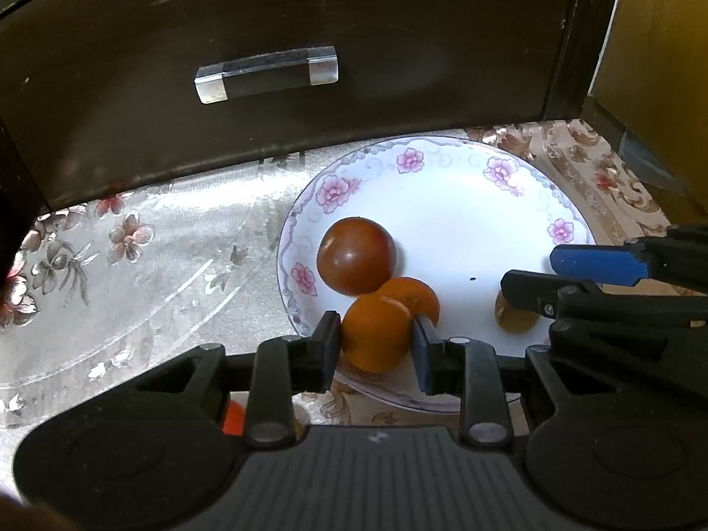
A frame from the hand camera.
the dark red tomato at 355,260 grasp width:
0.039 m
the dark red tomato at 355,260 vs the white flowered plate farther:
the white flowered plate
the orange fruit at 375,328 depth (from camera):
0.134 m
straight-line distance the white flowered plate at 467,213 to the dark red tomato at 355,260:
0.094 m
